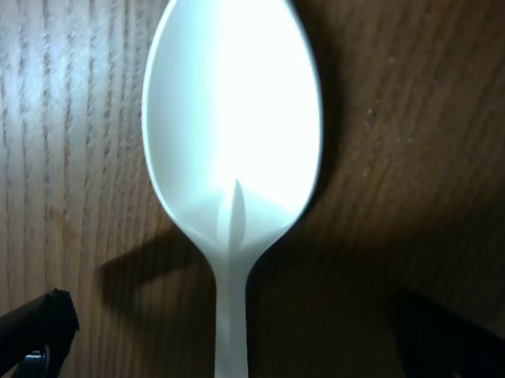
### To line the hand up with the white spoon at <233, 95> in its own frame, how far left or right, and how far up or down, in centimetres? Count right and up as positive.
(0.2, 5.8)

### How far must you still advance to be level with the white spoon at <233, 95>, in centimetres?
0.6

